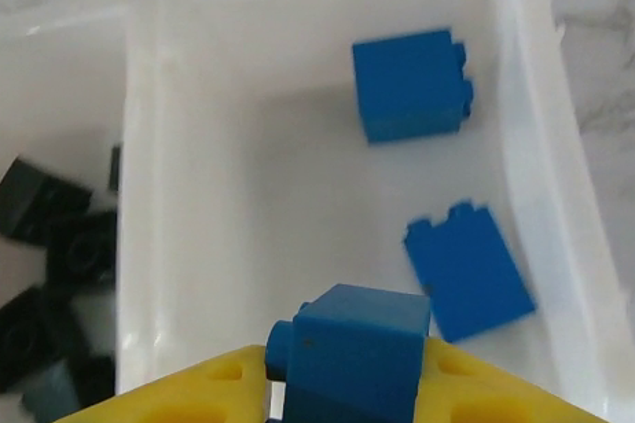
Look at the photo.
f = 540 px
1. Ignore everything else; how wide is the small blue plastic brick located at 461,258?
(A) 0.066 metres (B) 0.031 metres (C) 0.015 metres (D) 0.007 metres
(B)
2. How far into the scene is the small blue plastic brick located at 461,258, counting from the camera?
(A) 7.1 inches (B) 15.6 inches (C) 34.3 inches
(A)
